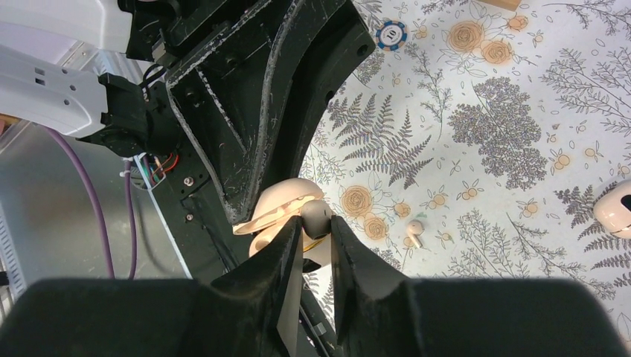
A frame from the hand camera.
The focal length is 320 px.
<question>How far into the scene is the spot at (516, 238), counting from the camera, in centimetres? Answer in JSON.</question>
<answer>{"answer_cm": 34.6}</answer>
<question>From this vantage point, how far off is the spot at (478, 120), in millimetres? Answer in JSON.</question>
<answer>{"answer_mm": 370}</answer>
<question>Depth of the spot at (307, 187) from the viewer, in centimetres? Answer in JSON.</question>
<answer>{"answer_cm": 15.5}</answer>
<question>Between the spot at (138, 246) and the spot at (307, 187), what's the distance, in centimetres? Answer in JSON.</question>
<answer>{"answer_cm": 47.5}</answer>
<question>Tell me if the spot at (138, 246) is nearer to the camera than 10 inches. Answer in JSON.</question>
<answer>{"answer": false}</answer>
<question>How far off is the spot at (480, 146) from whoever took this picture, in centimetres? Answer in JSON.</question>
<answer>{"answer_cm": 36.7}</answer>
